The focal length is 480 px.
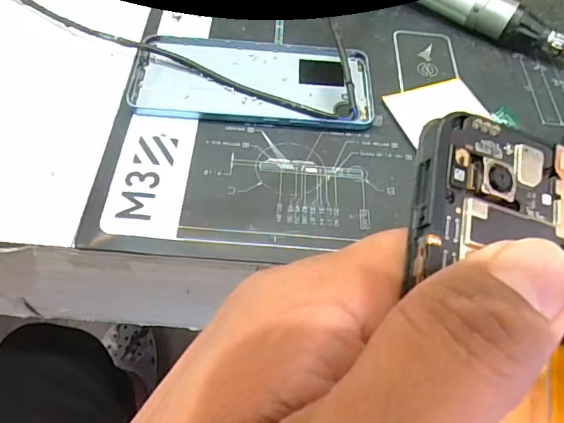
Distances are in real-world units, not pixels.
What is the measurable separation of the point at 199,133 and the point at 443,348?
263 millimetres

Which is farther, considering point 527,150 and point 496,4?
point 496,4

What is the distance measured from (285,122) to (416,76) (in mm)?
116

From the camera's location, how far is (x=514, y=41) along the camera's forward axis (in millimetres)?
369

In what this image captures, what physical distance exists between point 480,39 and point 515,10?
1.26 inches

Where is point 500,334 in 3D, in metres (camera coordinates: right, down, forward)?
(0.032, 0.018, 0.070)

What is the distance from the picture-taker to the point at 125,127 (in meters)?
0.308

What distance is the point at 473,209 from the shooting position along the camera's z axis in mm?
101

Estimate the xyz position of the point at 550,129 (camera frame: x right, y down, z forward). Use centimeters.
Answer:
(19.1, -5.8, 33.8)

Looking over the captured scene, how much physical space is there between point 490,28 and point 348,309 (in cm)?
36.5

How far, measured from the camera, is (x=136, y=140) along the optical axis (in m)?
0.301

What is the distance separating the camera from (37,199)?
0.363m

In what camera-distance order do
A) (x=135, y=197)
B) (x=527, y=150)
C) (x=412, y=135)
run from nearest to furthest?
1. (x=527, y=150)
2. (x=135, y=197)
3. (x=412, y=135)

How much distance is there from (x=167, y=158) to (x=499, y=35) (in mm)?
275

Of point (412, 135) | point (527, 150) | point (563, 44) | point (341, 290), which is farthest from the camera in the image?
point (563, 44)

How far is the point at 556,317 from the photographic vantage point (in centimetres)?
8.3

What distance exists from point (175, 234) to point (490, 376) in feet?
0.717

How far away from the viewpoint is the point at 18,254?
265 millimetres

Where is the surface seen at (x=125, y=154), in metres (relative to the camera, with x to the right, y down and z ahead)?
(-0.096, -0.035, 0.294)

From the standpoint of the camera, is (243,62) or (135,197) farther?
(243,62)

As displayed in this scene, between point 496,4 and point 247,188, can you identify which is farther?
point 496,4

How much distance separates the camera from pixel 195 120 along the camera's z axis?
0.316 metres

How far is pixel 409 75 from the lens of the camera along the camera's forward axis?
1.170 ft
